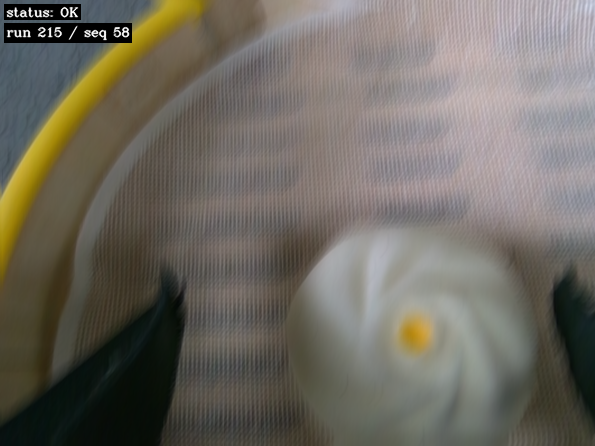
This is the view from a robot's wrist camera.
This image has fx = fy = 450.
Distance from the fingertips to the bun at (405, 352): 2 cm.
